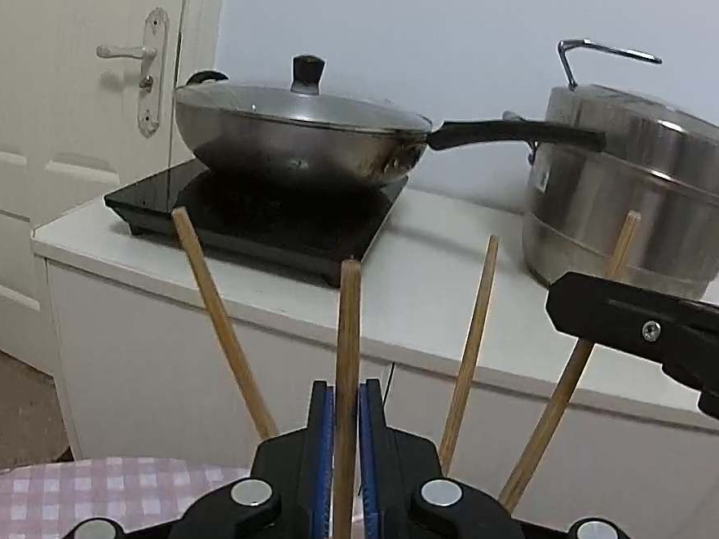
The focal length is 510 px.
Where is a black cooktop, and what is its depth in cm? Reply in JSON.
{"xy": [302, 235], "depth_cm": 47.7}
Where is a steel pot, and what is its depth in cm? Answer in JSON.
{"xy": [302, 139], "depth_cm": 47.5}
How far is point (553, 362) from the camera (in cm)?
41.1
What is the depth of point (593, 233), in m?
0.485
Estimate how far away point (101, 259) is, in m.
0.449
